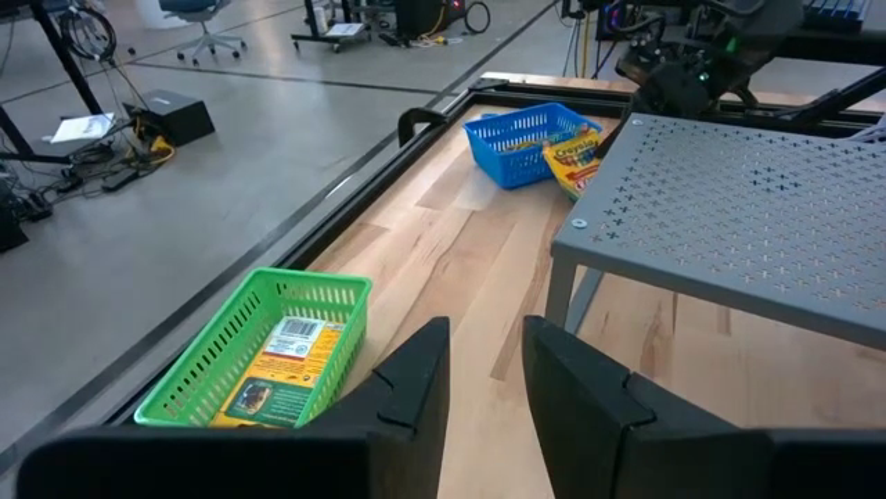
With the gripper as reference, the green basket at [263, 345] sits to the left.
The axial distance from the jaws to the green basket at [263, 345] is 22.6 centimeters.
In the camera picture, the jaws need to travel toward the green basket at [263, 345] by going down.
